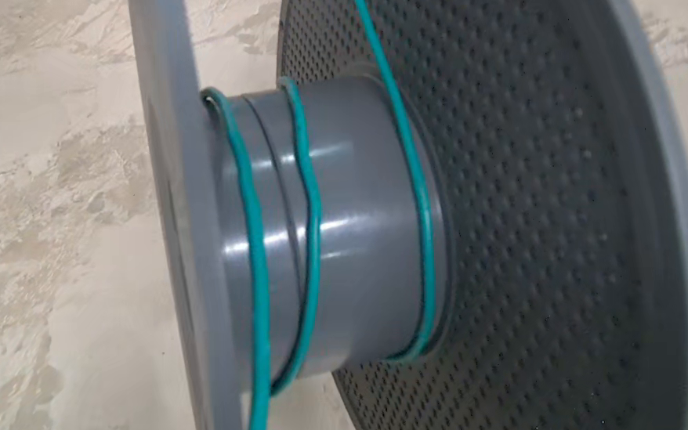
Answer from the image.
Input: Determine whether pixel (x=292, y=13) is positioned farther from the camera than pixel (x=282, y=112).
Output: Yes
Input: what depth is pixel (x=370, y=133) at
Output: Roughly 113 millimetres
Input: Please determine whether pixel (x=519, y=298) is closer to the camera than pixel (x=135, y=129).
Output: Yes
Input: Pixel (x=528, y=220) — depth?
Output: Roughly 99 millimetres
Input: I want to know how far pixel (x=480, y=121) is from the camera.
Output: Roughly 103 millimetres
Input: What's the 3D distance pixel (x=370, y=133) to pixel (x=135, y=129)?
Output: Roughly 284 millimetres
